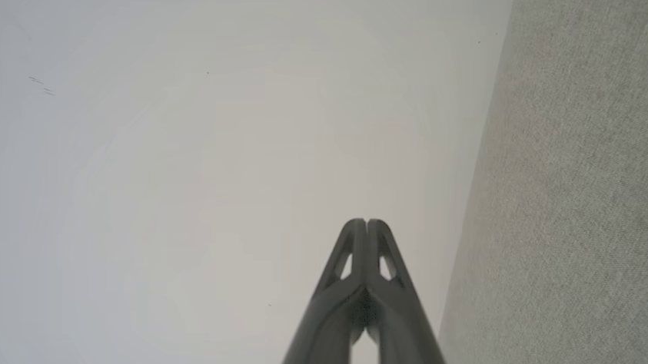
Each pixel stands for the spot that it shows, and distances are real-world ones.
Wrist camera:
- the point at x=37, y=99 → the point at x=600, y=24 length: 644 mm
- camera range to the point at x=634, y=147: 152 mm
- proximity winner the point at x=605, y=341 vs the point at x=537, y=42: The point at x=605, y=341
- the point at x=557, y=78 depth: 216 mm
